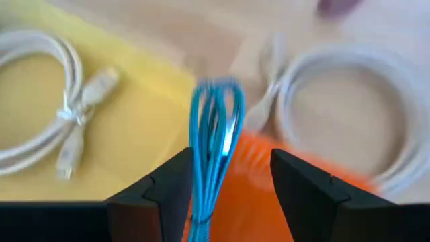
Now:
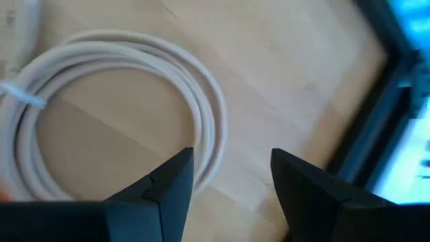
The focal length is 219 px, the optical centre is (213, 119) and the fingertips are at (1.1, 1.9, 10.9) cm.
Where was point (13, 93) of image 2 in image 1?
[282, 90]
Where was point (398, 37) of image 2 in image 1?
out of view
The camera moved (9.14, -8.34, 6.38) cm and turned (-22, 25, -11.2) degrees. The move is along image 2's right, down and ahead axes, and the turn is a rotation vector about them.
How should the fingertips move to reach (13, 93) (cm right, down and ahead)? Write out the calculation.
In image 1: (282, 90)
Lens distortion: small
Without the rotation = (282, 90) rotated by (22, -25, 11.2) degrees = (199, 4)
Parallax in x = 199 − 13 = 186 px
Pixels from centre = 199 − 213 = -14 px
Depth = (focal length × move right − pixels from centre × move ahead) / parallax = (219 × 9.14 − (-14) × 6.38) / 186 = (2001.66 − (-89.32)) / 186 = 2090.98 / 186 = 11.2 cm
Right of the camera ≈ -10.4 cm
Down from the camera ≈ -1.3 cm
From the fingertips = (right, down, depth) − fingertips = (-10.4, -1.3, 11.2) − (1.1, 1.9, 10.9) = (-11.5, -3.2, 0.3) cm
Between the fingers? no
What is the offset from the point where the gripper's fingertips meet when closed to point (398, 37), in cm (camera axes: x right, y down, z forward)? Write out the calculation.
In image 1: out of view, so can't triangulate
Depth ≈ 24.8 cm
Right of the camera ≈ 21.2 cm
Down from the camera ≈ -9.4 cm
From the fingertips = (right, down, depth) − fingertips = (21.2, -9.4, 24.8) − (1.1, 1.9, 10.9) = (20.1, -11.3, 13.9) cm
Between the fingers? no
